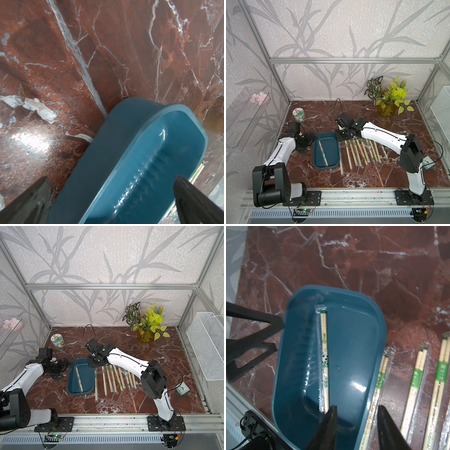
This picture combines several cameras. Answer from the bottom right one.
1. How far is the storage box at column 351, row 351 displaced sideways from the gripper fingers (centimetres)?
Left 1.2 centimetres
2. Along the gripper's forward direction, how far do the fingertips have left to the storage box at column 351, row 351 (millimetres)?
135 millimetres
